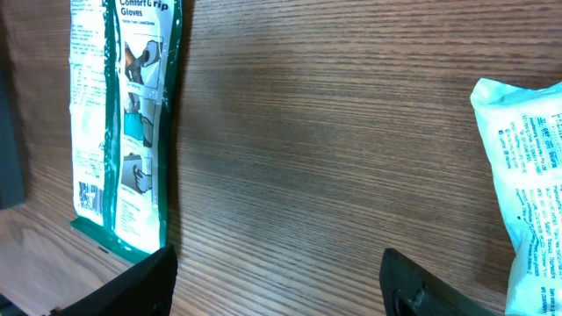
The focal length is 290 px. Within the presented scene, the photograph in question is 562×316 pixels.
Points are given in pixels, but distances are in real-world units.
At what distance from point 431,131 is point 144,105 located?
8.12 inches

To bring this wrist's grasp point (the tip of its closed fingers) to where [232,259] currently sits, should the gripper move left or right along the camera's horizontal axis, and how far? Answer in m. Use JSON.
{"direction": "left", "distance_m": 0.038}

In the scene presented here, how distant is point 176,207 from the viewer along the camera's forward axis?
0.834ft

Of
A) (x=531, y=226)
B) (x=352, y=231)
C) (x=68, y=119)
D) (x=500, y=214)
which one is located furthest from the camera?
(x=68, y=119)

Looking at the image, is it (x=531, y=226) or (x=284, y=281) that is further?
(x=284, y=281)

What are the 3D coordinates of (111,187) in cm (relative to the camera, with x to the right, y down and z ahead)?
(-16.2, 2.9, 27.4)

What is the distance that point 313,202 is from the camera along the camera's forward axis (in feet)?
0.624

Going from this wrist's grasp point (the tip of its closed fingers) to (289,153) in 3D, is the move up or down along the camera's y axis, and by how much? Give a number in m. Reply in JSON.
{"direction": "up", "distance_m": 0.038}

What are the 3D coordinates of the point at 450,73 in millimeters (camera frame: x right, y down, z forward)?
(87, -42, 142)

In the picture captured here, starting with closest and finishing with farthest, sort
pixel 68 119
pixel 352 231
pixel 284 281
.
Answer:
1. pixel 352 231
2. pixel 284 281
3. pixel 68 119

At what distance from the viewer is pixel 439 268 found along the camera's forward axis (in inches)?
6.34

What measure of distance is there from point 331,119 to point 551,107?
98 millimetres

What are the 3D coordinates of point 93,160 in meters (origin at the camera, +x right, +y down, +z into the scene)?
(-0.180, 0.003, 0.275)

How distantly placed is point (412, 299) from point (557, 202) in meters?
0.086

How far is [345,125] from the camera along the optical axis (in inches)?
6.74

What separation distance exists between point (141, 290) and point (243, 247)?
0.526 ft

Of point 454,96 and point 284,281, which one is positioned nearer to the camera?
point 454,96

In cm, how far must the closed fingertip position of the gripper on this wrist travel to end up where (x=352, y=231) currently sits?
9.9

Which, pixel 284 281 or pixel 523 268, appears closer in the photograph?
pixel 523 268

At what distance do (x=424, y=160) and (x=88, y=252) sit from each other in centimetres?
38.7

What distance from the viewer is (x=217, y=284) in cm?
24.9

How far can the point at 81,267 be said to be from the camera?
1.196 feet

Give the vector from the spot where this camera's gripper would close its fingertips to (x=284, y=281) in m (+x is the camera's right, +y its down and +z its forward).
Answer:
(0.005, 0.059, 0.120)

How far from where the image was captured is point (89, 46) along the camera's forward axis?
9.80 inches

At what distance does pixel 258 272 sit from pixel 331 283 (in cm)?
6.0

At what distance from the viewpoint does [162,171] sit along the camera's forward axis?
23.9 cm

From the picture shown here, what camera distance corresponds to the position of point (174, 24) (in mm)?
207
